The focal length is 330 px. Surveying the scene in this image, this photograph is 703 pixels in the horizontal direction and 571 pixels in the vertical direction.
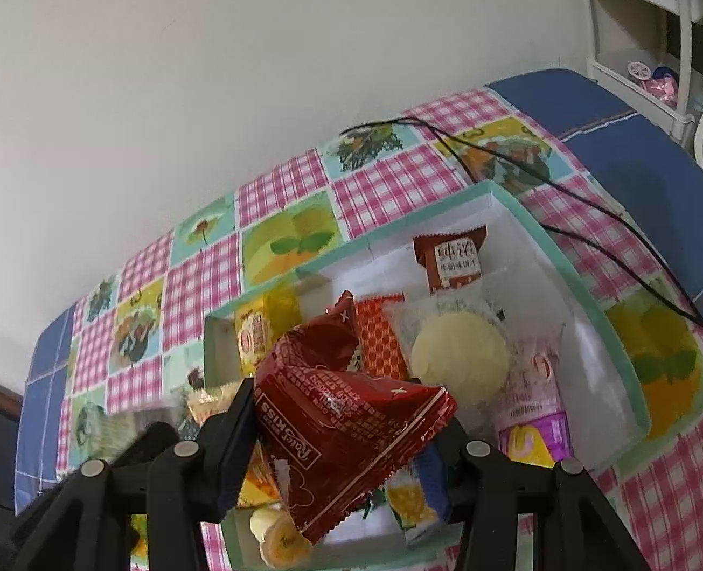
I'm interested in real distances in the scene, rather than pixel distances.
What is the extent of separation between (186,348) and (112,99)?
13.46 inches

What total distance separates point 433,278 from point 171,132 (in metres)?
0.377

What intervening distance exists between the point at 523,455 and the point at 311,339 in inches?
5.13

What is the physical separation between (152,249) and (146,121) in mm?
200

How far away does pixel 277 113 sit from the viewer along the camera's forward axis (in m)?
0.378

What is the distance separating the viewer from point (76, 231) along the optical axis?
413 millimetres

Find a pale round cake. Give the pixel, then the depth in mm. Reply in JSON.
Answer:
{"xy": [461, 355], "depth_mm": 162}

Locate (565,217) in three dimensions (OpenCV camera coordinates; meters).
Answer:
(0.189, -0.060, 0.244)

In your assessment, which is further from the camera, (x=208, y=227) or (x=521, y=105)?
(x=208, y=227)

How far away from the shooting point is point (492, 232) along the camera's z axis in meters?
0.255

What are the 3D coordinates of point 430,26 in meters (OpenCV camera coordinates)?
(0.110, -0.338, 0.326)

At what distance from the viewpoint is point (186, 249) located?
406 millimetres

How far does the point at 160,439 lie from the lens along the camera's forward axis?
119 millimetres

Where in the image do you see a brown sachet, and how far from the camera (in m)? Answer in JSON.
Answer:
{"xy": [451, 257], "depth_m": 0.233}

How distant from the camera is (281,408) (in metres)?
0.093

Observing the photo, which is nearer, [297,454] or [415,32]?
[297,454]

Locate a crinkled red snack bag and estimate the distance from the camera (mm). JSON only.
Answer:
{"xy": [343, 413], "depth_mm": 87}

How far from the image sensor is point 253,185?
1.377 feet

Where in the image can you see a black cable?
(588, 201)

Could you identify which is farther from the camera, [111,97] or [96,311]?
[96,311]

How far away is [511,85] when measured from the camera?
36.5cm
